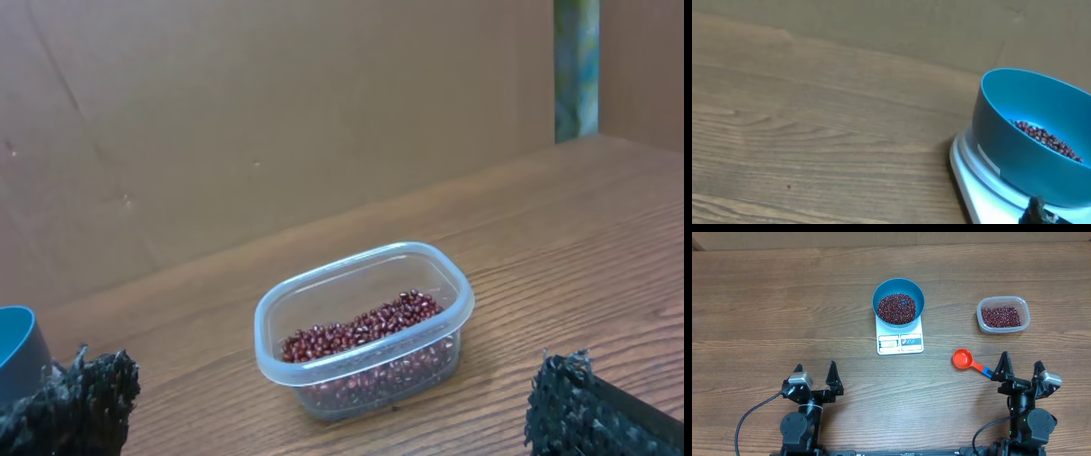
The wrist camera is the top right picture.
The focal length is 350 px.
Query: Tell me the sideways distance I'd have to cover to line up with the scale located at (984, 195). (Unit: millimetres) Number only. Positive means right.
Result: 123
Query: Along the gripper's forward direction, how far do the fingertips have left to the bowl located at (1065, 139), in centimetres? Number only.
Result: 27.3
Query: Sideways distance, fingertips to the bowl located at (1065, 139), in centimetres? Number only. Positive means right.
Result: 24.5
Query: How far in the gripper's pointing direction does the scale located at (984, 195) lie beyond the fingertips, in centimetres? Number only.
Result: 18.7
